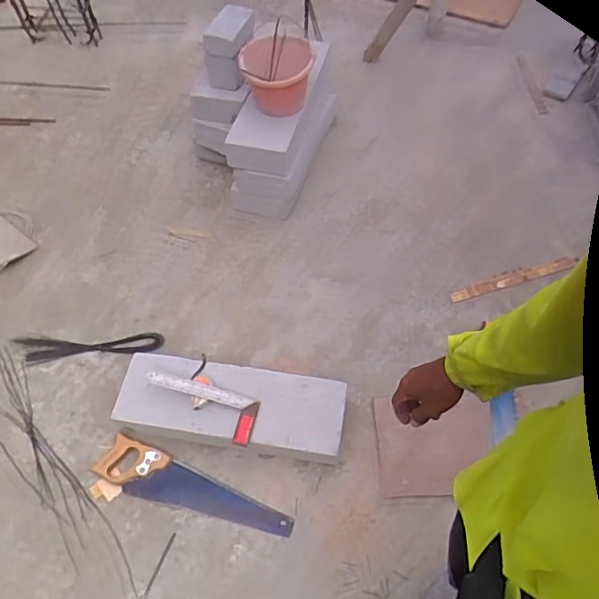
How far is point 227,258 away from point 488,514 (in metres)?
1.337

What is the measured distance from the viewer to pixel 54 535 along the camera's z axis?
1.313 meters

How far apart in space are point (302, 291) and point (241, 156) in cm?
45.3

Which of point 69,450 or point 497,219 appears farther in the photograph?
point 497,219

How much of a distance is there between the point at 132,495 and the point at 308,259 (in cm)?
85.7

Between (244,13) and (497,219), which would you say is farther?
(497,219)

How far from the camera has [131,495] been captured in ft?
4.426

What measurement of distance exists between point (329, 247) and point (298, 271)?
132 millimetres

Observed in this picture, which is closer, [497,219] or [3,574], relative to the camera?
[3,574]

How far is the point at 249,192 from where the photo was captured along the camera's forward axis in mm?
1699

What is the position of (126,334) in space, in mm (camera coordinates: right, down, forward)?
(-534, 107, 1604)

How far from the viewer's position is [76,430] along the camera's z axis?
1.449 m

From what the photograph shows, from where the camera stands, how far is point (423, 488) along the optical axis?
1.304 metres

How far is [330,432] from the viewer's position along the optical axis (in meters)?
1.306

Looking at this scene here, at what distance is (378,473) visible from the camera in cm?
133.4

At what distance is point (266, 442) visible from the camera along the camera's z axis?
130.1 cm

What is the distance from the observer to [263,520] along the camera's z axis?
1.301m

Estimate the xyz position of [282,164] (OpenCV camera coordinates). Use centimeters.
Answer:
(-5.0, -40.6, 156.2)

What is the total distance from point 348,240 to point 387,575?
968 millimetres

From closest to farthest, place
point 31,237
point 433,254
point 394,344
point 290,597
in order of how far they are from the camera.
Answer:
point 290,597 < point 394,344 < point 433,254 < point 31,237

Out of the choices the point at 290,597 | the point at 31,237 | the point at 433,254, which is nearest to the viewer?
the point at 290,597

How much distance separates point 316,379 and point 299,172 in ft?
2.190

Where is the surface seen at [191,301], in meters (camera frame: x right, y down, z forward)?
(-0.346, 0.007, 1.660)
